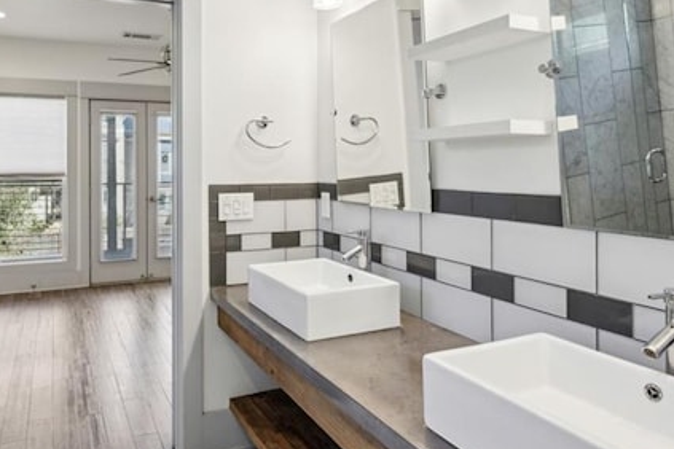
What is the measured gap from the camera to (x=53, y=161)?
17.2 feet

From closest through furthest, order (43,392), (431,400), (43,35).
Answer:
1. (431,400)
2. (43,392)
3. (43,35)

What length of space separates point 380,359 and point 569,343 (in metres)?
0.48

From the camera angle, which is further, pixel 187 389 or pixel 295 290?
pixel 187 389

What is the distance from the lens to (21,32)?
4.71 m

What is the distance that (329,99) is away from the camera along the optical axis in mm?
2426

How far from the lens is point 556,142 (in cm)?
139

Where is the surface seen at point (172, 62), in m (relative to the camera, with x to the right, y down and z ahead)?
(-0.72, -0.71, 2.21)

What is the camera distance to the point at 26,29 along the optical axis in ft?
15.1

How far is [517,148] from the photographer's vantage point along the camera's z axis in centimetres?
151

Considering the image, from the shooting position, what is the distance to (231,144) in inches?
90.6

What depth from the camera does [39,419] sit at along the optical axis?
265cm

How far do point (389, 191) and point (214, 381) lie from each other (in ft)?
3.79

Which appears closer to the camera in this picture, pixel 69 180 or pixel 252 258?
pixel 252 258

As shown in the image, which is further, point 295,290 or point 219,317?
point 219,317

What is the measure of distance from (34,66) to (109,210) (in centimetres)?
165

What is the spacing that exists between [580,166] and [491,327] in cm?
55

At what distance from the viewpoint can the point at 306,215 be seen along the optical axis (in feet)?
8.30

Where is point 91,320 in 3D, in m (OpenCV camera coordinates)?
(-2.08, 0.82, 4.34)

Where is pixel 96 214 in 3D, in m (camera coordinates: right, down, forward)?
(-2.57, -0.11, 5.41)

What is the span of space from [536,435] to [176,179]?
5.80ft

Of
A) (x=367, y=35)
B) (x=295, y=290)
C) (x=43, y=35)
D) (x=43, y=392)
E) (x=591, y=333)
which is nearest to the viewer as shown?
(x=591, y=333)

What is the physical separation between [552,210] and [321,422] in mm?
828
